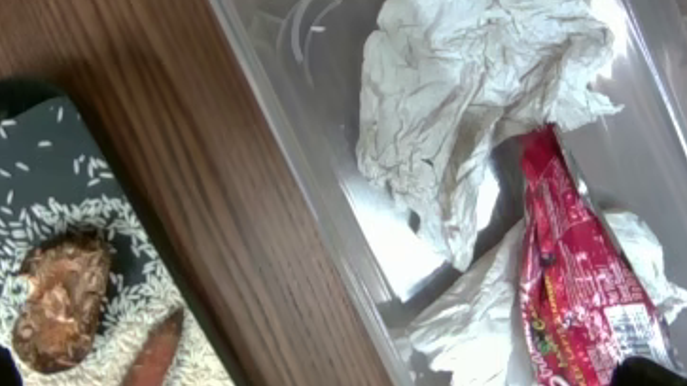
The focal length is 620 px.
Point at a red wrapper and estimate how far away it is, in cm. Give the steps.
Position in the image: (593, 324)
Edge pixels: (518, 290), (627, 263)
Size in the image = sqrt((627 - 518)**2 + (290 - 263)**2) = 112 px
Actual size ~ 4.8 cm
Depth = focal length * actual size / size in the image = 620 * 4.8 / 112 = 26.6 cm
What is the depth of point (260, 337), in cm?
31.2
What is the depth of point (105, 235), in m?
0.299
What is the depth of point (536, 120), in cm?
27.2
